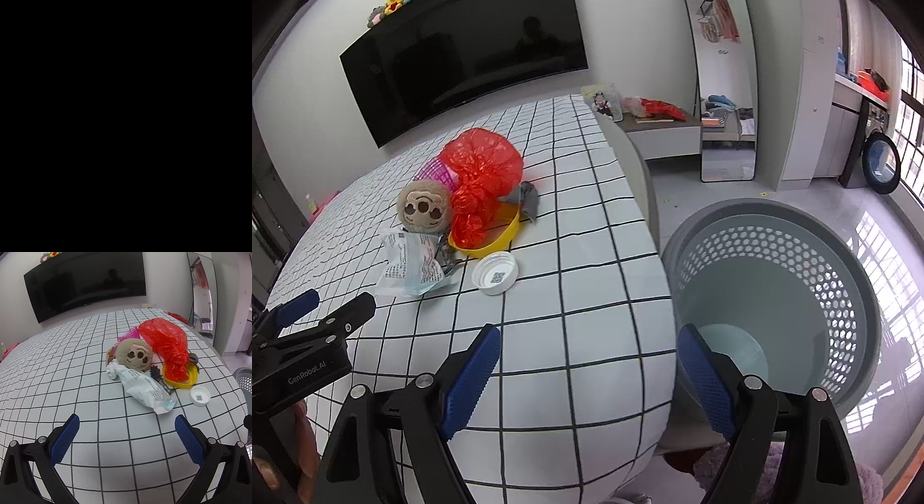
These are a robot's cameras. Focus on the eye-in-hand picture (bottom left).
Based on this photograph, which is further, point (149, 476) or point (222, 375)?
point (222, 375)

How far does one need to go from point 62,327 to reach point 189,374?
2.293 ft

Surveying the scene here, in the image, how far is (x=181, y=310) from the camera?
1288 millimetres

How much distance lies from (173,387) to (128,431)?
0.114 meters

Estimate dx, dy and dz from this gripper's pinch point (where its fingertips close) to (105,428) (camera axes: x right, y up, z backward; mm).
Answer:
(-34, -39, -44)

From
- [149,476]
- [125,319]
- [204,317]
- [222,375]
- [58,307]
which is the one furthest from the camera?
[204,317]

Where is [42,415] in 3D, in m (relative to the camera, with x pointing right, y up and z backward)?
(-0.177, -0.078, -0.198)

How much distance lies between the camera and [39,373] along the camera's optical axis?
0.303 metres

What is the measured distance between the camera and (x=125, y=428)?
0.170 meters

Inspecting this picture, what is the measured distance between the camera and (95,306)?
1.220 metres

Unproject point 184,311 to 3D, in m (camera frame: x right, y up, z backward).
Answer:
(0.788, 0.914, -1.292)

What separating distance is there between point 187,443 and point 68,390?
24.3cm

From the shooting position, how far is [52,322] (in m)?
1.248

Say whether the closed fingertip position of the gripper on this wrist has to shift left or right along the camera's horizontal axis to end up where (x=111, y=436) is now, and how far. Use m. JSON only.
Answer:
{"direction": "left", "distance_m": 0.024}

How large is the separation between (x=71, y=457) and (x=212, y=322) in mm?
1923

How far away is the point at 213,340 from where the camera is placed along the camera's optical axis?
4.486ft

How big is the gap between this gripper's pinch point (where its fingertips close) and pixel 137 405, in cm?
7.0

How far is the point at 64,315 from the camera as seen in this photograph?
122.0cm

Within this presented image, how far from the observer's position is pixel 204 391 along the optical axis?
0.626 ft

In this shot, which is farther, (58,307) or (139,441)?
(58,307)

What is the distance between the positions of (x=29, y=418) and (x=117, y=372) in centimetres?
23.0

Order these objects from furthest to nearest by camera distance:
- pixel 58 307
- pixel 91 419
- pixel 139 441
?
pixel 58 307
pixel 91 419
pixel 139 441

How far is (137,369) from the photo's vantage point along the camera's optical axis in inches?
9.15

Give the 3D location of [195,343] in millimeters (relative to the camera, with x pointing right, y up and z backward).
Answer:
(212, 109, -309)

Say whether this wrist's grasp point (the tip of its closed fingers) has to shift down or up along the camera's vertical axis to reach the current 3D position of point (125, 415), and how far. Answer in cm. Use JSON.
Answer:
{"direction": "down", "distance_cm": 2.1}

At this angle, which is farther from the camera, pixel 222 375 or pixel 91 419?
pixel 222 375

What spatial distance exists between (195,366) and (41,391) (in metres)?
0.370
